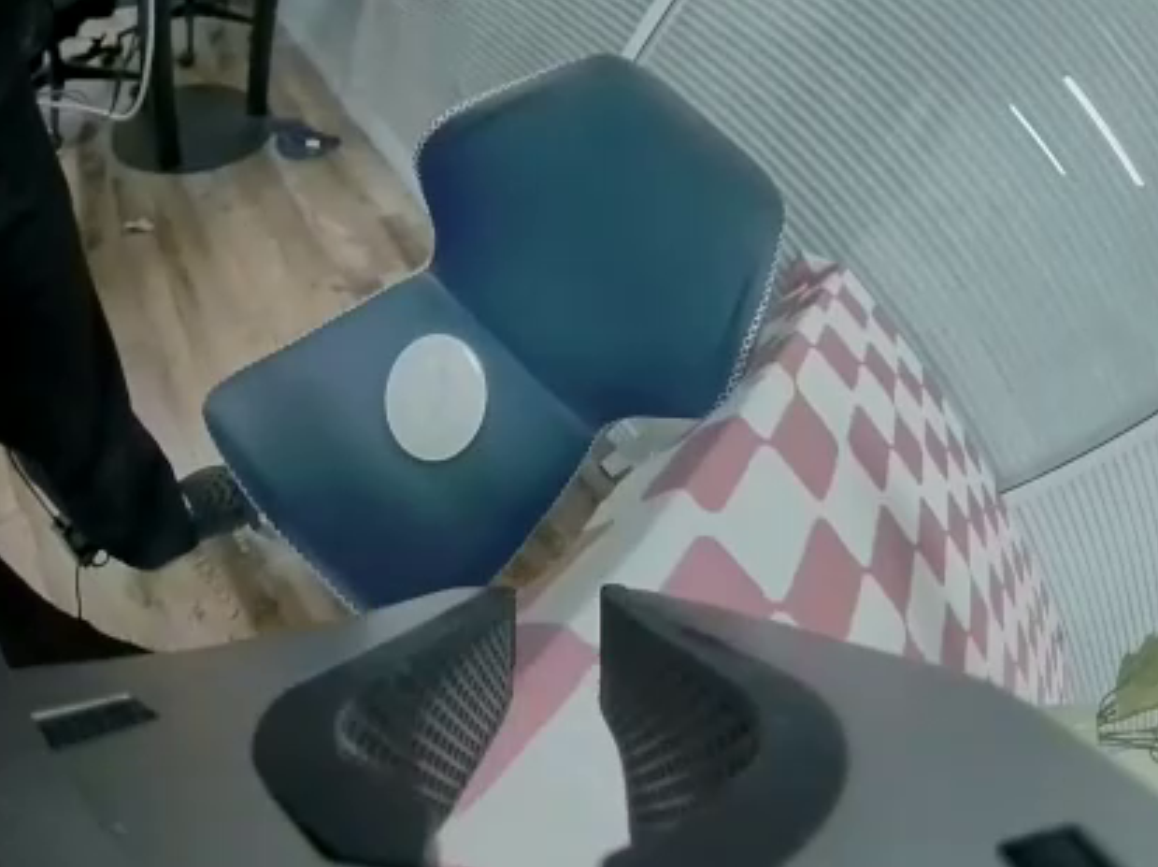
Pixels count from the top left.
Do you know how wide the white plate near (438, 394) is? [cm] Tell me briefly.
The white plate near (438, 394) is approximately 13.2 cm in width.

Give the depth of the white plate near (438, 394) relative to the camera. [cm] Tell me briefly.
The white plate near (438, 394) has a depth from the camera of 54.4 cm.

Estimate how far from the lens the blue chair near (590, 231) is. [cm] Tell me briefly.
The distance between the lens and the blue chair near (590, 231) is 48.8 cm.

